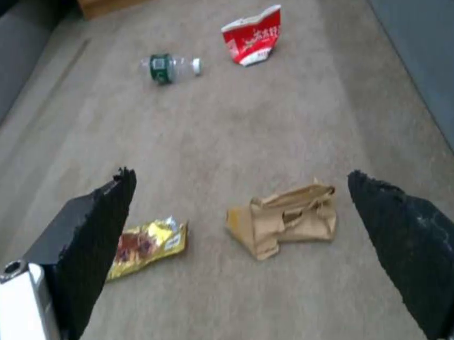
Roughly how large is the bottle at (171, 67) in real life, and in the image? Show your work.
Physical size ≈ 18.0 cm
Endpoints: (142, 70), (201, 65)
Apparent size = √((201 − 142)² + (70 − 65)²) = 59 px
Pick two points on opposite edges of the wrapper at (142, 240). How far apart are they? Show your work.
Physical size ≈ 6.7 cm
Endpoints: (137, 226), (150, 262)
Apparent size = √((150 − 137)² + (262 − 226)²) = 38 px
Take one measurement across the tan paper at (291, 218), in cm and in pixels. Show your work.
Physical size ≈ 16.1 cm
Endpoints: (233, 236), (333, 207)
Apparent size = √((333 − 233)² + (236 − 207)²) = 104 px
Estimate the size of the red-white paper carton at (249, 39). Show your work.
Physical size ≈ 14.8 cm
Endpoints: (228, 48), (280, 28)
Apparent size = √((280 − 228)² + (48 − 28)²) = 56 px
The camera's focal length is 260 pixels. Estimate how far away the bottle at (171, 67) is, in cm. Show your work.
Depth = focal length × physical size ÷ apparent size = 260 × 18.0 ÷ 59 = 79.3 cm
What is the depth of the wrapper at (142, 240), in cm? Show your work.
Depth = focal length × physical size ÷ apparent size = 260 × 6.7 ÷ 38 = 45.8 cm
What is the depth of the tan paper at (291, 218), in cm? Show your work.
Depth = focal length × physical size ÷ apparent size = 260 × 16.1 ÷ 104 = 40.2 cm
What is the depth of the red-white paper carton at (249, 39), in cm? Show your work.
Depth = focal length × physical size ÷ apparent size = 260 × 14.8 ÷ 56 = 68.7 cm
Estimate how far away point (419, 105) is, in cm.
51.1
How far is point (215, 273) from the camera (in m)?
0.43
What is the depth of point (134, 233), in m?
0.50
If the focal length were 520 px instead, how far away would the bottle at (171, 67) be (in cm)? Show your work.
Depth = focal length × physical size ÷ apparent size = 520 × 18.0 ÷ 59 = 158.6 cm
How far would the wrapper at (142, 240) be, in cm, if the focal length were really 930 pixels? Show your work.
Depth = focal length × physical size ÷ apparent size = 930 × 6.7 ÷ 38 = 164.0 cm
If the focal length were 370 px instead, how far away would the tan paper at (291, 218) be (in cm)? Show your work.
Depth = focal length × physical size ÷ apparent size = 370 × 16.1 ÷ 104 = 57.3 cm
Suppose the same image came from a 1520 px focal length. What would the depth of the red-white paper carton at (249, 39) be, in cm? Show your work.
Depth = focal length × physical size ÷ apparent size = 1520 × 14.8 ÷ 56 = 401.7 cm
